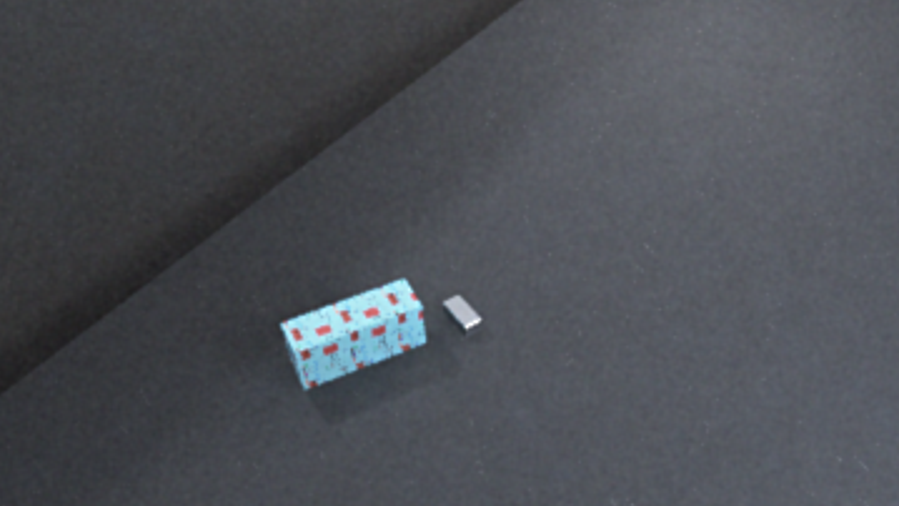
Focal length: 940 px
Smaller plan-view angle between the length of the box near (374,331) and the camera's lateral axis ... 25 degrees
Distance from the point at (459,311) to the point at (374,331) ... 11.8 cm
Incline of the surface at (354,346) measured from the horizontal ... 89 degrees
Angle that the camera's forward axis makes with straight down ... 47 degrees
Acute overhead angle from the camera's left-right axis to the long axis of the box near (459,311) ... 57 degrees
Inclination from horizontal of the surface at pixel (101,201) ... 90 degrees
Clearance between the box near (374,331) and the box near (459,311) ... 4.0 cm
